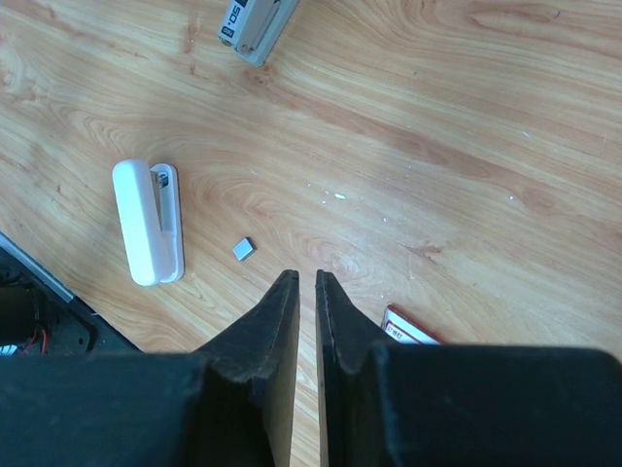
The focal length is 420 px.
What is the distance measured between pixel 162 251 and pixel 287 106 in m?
0.16

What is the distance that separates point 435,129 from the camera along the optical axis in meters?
0.28

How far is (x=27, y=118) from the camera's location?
1.558ft

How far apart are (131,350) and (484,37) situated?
0.39m

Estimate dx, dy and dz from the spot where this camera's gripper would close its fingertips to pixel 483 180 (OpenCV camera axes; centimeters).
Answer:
(11.9, -5.1, 12.0)

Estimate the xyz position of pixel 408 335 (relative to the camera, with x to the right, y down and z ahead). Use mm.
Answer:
(65, 67, 277)

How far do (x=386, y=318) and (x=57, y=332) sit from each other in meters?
0.35

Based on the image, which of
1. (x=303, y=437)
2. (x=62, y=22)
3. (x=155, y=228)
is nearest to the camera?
(x=303, y=437)

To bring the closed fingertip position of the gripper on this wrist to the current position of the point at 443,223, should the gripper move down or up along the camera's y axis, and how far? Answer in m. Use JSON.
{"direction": "up", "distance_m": 0.024}

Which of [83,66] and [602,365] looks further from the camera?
[83,66]

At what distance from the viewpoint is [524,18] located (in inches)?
10.28

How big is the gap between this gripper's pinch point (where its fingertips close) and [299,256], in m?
0.17

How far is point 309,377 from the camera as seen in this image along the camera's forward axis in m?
0.32

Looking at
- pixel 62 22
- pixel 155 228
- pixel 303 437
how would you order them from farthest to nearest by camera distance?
pixel 62 22 > pixel 155 228 > pixel 303 437

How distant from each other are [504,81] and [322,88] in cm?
12.8

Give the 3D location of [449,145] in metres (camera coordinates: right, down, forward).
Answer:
(0.093, -0.059, 0.279)

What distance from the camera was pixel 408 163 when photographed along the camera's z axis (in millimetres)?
290

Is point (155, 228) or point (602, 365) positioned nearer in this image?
point (602, 365)

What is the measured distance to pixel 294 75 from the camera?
1.078 feet

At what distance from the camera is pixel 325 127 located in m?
0.32

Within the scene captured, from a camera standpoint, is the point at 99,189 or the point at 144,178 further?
the point at 99,189

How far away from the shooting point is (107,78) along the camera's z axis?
42.0cm

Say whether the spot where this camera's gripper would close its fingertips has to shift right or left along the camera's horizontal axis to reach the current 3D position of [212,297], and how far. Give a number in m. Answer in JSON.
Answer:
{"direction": "left", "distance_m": 0.077}

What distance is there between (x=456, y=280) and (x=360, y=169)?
10.2 cm

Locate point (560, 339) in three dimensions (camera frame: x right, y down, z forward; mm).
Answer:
(149, 63, 250)

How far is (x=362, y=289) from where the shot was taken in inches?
11.91

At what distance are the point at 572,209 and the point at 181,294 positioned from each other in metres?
0.31
